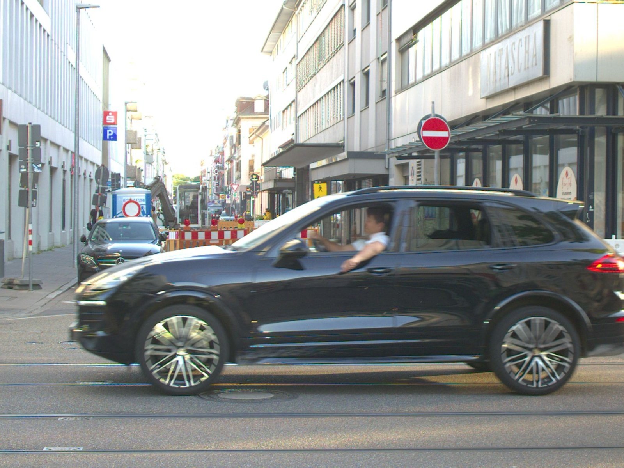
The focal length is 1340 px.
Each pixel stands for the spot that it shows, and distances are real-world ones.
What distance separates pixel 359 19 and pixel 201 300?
1761 inches

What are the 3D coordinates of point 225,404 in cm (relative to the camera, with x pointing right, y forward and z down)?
(-68, 1046, 133)

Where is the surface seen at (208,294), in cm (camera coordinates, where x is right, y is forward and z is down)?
(-83, 1071, 48)

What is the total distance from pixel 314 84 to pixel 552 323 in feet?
215

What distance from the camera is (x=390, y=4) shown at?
45.7 meters

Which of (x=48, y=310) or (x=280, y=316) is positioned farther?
(x=48, y=310)

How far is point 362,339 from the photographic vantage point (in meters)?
10.8

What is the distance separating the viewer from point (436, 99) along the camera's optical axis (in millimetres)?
36269

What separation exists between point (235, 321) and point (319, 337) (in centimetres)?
70

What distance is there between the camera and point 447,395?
11.0 metres

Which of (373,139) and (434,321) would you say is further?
(373,139)

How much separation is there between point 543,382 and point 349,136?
154 ft

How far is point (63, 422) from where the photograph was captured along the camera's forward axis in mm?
9646

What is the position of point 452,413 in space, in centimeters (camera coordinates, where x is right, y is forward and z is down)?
(107, 1014, 135)

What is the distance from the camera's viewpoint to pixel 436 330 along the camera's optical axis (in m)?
10.9

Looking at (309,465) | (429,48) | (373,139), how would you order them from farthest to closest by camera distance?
(373,139) > (429,48) > (309,465)

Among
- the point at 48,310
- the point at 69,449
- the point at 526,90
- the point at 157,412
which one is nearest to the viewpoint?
the point at 69,449

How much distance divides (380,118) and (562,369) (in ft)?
120

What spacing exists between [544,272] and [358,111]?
4347cm

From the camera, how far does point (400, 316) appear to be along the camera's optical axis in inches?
427

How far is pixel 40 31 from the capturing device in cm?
4079

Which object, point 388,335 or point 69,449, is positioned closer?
point 69,449

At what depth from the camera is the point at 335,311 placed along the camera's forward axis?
10.8 metres
